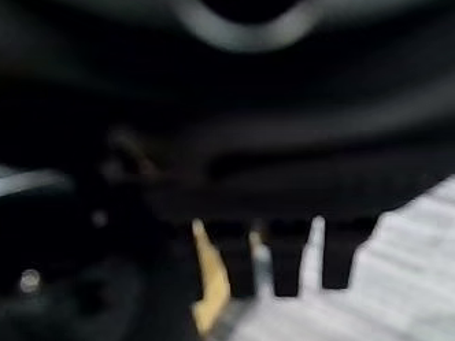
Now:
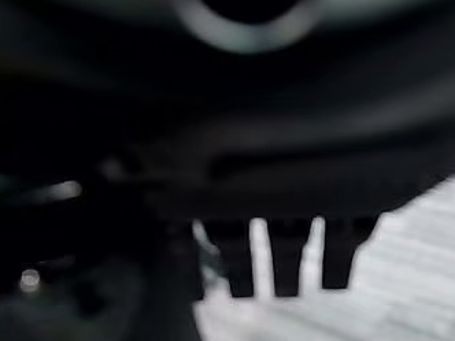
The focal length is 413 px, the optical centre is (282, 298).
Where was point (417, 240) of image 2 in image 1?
out of view
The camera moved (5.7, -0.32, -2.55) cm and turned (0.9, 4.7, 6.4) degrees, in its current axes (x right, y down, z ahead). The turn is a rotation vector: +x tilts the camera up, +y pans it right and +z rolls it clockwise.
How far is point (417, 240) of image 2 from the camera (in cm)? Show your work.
Match in image 1: out of view, so can't triangulate
Estimated depth ≈ 61.7 cm
